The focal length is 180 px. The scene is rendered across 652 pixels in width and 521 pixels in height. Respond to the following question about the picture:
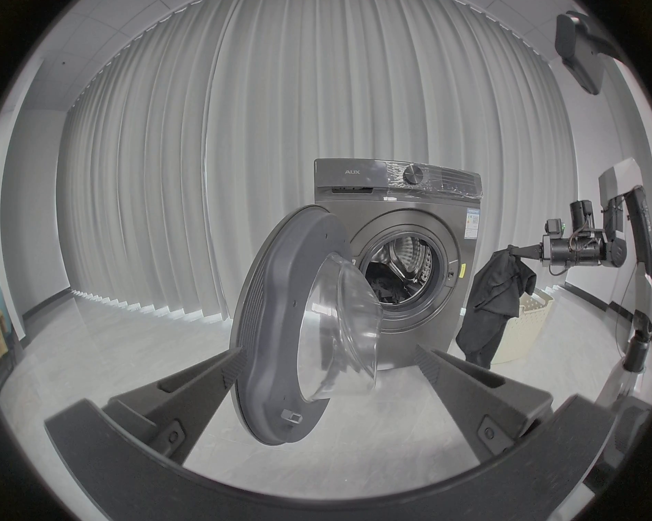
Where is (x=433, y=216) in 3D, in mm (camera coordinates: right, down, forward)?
(361, -146, 529)

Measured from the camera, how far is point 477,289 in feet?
1.18

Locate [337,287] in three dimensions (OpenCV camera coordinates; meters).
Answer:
(0.017, 0.042, 0.268)

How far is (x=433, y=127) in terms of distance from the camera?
30.58 inches

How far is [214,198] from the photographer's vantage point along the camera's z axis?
0.88 meters

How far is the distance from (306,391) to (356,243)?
0.43 m

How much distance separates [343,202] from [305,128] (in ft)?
2.23

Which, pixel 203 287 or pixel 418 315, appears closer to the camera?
pixel 418 315

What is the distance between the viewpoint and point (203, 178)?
32.98 inches

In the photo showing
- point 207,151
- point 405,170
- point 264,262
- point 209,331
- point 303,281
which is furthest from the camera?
point 209,331

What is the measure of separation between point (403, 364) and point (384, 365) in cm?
9.6

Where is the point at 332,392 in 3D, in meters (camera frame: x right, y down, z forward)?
(0.011, 0.212, 0.247)

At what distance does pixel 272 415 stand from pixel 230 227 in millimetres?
994

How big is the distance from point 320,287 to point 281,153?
84.7cm

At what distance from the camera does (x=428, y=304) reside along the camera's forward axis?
0.62m

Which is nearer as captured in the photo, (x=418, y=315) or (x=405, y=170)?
(x=405, y=170)

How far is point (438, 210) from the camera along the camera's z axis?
1.693ft

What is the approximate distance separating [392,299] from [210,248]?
1.06 meters

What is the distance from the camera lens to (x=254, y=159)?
32.64 inches

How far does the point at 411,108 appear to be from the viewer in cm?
77.8

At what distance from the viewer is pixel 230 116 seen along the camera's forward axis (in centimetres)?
73.9

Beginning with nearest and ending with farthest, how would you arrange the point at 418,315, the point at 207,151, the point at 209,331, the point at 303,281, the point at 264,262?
the point at 264,262 < the point at 303,281 < the point at 418,315 < the point at 207,151 < the point at 209,331
